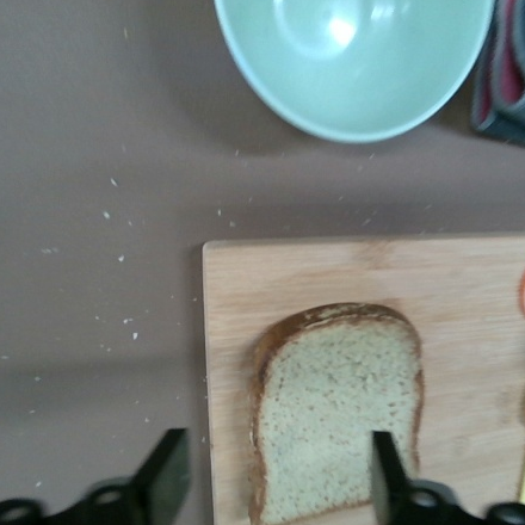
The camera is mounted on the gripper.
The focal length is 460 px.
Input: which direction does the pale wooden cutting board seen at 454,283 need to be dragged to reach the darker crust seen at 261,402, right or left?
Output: left
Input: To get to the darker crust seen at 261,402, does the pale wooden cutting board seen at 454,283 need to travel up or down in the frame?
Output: down
